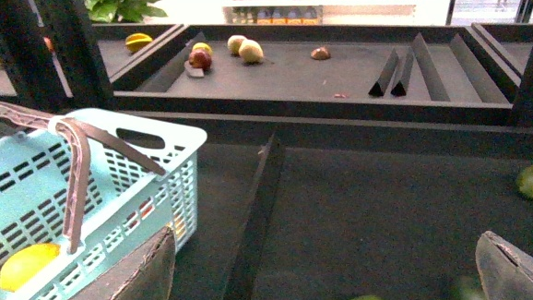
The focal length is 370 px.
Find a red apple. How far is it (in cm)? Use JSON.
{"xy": [199, 59], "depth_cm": 129.5}
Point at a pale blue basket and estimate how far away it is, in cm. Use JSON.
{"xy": [132, 202], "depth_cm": 42.0}
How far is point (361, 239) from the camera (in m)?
0.637
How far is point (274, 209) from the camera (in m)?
0.702
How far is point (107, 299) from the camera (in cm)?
7.1
